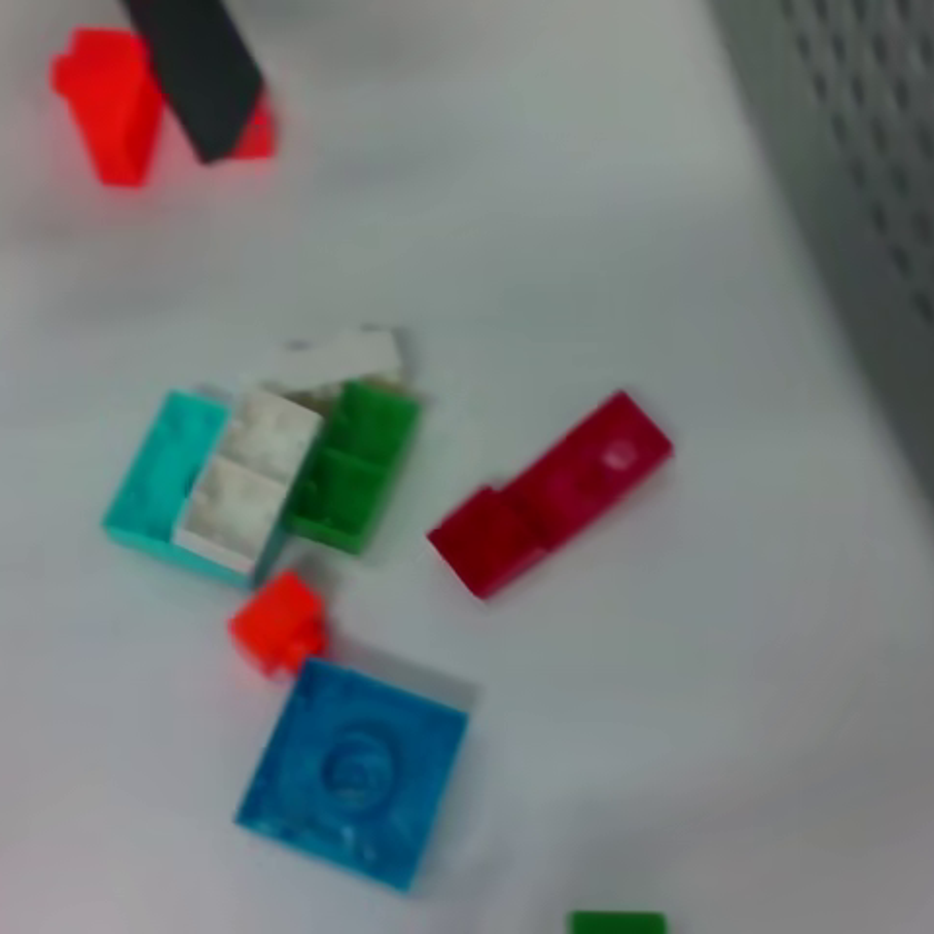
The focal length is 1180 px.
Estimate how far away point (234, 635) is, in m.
0.21
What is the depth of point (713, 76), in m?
0.28
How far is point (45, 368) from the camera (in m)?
0.25
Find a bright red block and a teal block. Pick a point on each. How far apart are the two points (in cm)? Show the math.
Bright red block: at (277, 631), depth ~ 21.1 cm
Teal block: at (143, 514), depth ~ 22.3 cm
Gap across the image ~ 3.4 cm
Depth gap = 22.3 - 21.1 = 1.2 cm
Straight-line distance = sqrt(gap across the image**2 + depth gap**2) = sqrt(3.4**2 + 1.2**2) = 3.6 cm
